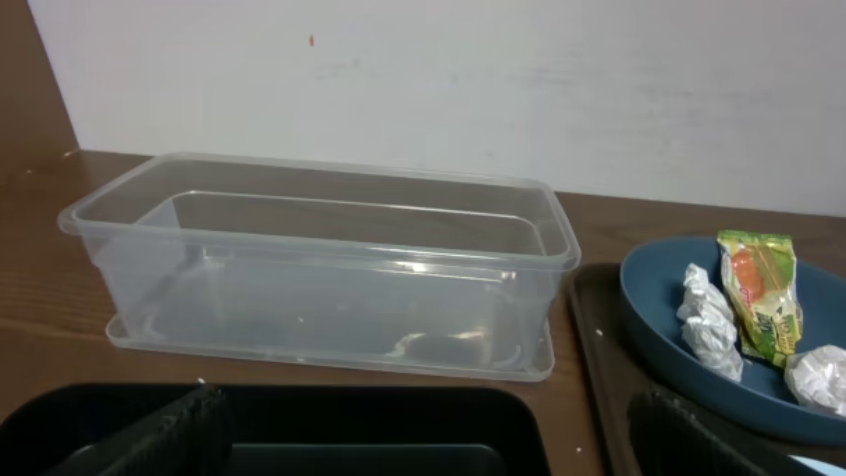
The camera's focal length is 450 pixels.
To push the white tissue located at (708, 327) off the nearer of the photo's left and right edges, which side of it do I poke, right or left? left
Does dragging the white tissue rightward take it away from the middle of the image? yes
